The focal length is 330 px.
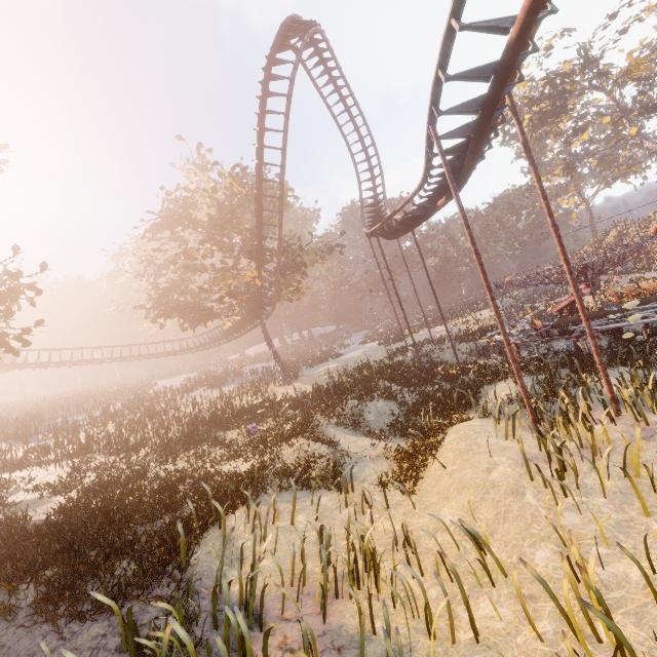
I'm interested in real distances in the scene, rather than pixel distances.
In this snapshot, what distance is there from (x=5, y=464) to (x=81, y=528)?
11858 mm

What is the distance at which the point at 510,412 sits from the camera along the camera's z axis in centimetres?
1200

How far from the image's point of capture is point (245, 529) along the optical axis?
26.8ft

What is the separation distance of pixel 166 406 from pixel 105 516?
666 inches

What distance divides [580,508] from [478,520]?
1.85 meters

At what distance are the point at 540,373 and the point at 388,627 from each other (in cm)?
1445

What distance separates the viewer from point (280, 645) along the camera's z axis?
15.7ft

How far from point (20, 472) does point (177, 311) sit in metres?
12.5

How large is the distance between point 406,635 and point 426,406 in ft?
38.2

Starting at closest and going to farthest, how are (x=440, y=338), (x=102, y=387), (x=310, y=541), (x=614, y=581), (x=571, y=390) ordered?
(x=614, y=581) → (x=310, y=541) → (x=571, y=390) → (x=440, y=338) → (x=102, y=387)

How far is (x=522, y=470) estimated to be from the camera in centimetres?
747

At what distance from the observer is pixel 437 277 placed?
62281mm

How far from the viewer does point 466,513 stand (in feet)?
23.6

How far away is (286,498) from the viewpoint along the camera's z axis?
985 centimetres

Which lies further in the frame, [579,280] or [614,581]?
[579,280]

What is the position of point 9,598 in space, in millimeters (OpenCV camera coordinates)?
(-6356, 5394, 6551)

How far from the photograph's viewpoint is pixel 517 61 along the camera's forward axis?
7441 mm

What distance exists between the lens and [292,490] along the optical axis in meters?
10.1

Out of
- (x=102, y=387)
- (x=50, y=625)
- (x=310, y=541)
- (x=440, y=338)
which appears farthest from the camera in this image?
(x=102, y=387)

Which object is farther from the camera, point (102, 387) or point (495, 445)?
point (102, 387)

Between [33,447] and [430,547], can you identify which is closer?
[430,547]

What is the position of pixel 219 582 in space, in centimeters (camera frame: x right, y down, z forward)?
(-208, 484, 625)

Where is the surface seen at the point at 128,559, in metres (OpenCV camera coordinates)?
(-4.50, 5.22, 7.40)
